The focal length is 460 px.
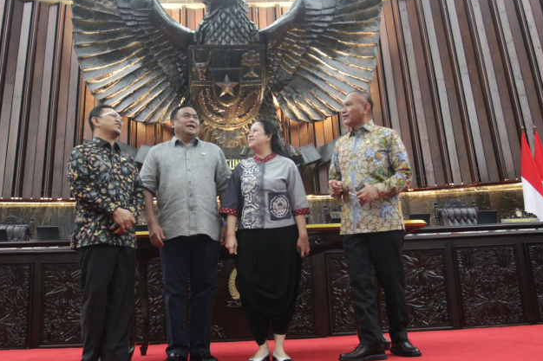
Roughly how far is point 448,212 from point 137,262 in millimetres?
4048

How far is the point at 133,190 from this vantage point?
226 cm

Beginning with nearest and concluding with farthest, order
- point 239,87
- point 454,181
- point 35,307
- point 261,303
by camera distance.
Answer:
point 261,303 → point 35,307 → point 239,87 → point 454,181

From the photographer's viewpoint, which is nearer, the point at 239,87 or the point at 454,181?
the point at 239,87

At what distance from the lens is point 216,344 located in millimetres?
3278

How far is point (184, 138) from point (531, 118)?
18.9ft

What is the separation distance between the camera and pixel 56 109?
617 centimetres

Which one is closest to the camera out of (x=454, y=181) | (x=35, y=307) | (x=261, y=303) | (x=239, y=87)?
(x=261, y=303)

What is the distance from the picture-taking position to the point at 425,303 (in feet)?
11.8

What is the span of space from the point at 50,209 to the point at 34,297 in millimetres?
2928

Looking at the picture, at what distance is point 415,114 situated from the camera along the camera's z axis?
21.9 ft

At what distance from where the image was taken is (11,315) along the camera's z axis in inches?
126

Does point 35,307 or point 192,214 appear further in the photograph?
point 35,307

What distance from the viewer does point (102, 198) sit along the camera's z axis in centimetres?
202

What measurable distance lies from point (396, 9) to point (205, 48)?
11.0ft

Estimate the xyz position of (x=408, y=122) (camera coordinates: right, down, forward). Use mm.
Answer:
(1967, -844, 6724)

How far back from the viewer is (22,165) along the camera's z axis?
19.4 feet

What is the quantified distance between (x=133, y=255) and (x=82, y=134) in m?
4.61

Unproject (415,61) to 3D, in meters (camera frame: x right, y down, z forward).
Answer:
(2.11, -1.77, 6.84)

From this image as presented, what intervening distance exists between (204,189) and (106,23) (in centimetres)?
391

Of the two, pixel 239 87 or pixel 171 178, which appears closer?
pixel 171 178

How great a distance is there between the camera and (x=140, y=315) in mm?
3348

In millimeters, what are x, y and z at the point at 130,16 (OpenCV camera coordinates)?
(-1665, -1948, 5265)
